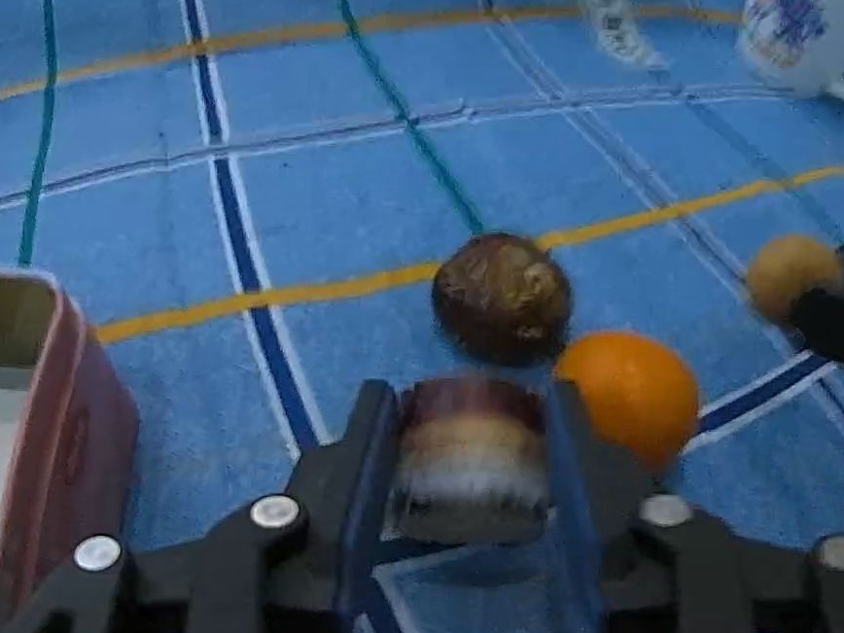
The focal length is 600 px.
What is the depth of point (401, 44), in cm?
28.3
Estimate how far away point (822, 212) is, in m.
0.236
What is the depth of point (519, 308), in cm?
15.5
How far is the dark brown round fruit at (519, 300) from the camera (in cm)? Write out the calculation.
Physical size ≈ 3.8 cm
Edges: (432, 300), (572, 300)
Size in the image = 572 - 432 = 140 px
Depth = focal length · physical size / size in the image = 600 · 3.8 / 140 = 16.3 cm
